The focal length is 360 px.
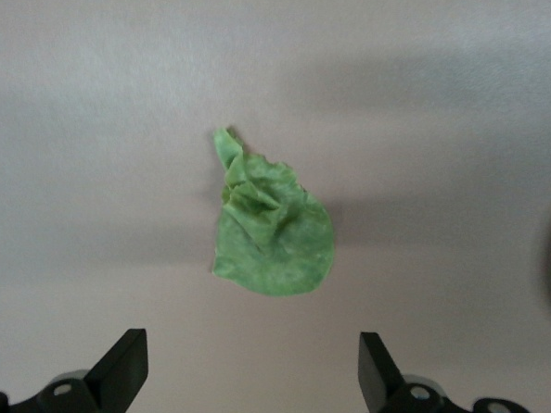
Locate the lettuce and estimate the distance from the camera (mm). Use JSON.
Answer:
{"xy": [272, 231], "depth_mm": 256}

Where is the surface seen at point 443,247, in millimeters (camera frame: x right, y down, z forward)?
(126, 31, 266)

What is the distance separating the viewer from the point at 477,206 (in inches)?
10.05

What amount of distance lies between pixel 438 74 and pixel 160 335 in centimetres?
29.0

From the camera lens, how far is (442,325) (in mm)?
288

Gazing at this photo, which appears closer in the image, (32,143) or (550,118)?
(550,118)

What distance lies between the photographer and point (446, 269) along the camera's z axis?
0.892 ft

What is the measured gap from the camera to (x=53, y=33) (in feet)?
0.758

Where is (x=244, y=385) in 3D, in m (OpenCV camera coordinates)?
(-0.028, 0.160, 0.316)

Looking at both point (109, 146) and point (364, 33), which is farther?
point (109, 146)

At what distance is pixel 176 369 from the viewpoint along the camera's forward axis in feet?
1.030

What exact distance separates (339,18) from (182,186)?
152 millimetres

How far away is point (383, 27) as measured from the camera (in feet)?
0.727

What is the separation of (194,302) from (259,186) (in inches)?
4.55

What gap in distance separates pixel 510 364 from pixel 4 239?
42.5 centimetres

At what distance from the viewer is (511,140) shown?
0.786ft

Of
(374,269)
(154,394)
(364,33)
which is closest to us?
(364,33)

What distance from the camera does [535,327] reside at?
0.285 metres
